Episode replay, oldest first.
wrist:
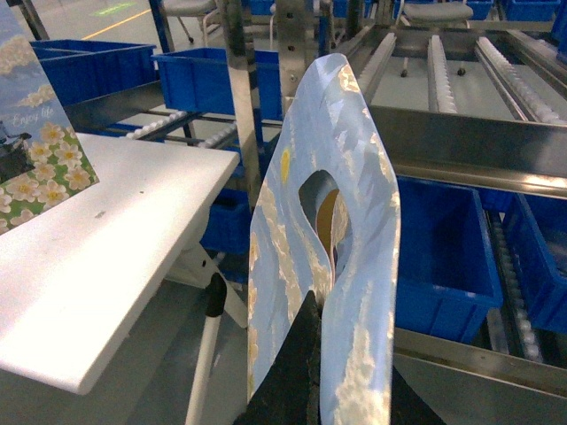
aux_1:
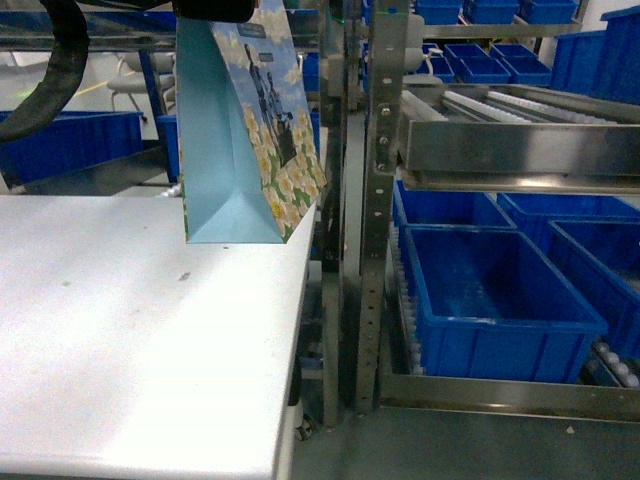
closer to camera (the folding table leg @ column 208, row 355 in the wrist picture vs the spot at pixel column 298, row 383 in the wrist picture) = spot at pixel column 298, row 383 in the wrist picture
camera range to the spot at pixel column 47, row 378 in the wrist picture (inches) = 15
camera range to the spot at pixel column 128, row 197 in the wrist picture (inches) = 25
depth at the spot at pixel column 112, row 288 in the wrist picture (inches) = 19
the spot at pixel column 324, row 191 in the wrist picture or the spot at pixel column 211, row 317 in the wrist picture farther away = spot at pixel column 211, row 317 in the wrist picture
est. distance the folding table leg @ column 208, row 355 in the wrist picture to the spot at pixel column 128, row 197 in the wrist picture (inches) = 17
